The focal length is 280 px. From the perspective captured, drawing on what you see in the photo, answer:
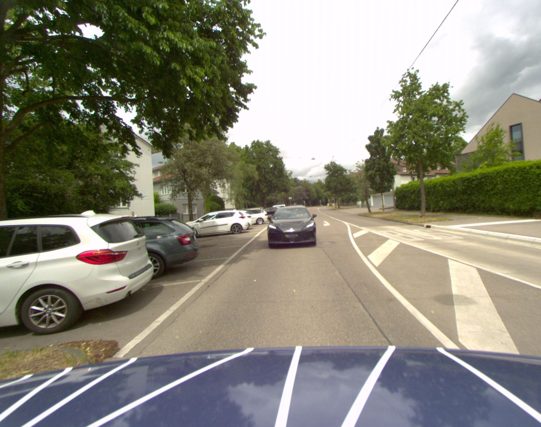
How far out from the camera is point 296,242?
1141cm

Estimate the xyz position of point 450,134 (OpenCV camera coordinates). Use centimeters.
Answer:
(1086, -469, 1525)

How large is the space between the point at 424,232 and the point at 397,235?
5.46 feet

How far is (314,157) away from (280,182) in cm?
2130

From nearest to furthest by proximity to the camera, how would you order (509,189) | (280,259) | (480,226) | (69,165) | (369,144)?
(280,259), (480,226), (509,189), (69,165), (369,144)

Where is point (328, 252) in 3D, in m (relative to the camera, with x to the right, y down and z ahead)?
(2.01, 1.31, 9.06)

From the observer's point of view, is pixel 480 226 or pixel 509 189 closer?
pixel 480 226

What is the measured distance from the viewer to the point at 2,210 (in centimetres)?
825

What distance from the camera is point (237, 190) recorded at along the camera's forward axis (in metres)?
35.8

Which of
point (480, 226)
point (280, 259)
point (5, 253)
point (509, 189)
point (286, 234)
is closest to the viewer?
point (5, 253)

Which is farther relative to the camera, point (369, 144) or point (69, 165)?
point (369, 144)

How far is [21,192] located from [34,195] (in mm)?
496

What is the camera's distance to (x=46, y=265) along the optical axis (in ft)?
13.3

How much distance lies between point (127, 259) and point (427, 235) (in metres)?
11.7

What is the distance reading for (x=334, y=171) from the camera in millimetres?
58854

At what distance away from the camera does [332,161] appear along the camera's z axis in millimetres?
59248

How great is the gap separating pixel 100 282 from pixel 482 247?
1014cm

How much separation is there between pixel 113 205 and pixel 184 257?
16331mm

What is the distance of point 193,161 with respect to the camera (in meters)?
21.3

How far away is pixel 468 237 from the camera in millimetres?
10305

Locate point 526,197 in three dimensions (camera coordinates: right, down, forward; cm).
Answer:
(1337, -81, 1291)

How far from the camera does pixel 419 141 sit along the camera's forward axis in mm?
15647

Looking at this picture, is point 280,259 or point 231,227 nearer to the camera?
point 280,259
